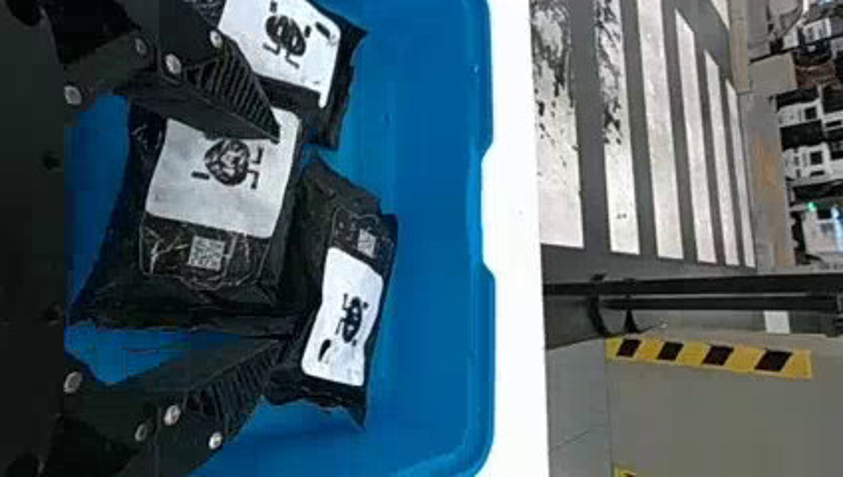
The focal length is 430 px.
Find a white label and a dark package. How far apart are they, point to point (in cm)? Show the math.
White label: pixel (352, 283), depth ≈ 24.2 cm
Dark package: pixel (342, 235), depth ≈ 23.8 cm
Offset across the image ≈ 2.7 cm
Depth offset = 24.2 - 23.8 = 0.4 cm
Distance = √(offset across the image² + depth offset²) = √(2.7² + 0.4²) = 2.7 cm
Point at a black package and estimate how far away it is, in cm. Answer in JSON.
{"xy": [297, 40], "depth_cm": 22.3}
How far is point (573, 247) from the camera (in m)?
2.04
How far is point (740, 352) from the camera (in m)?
1.78
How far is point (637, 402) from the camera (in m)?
2.03
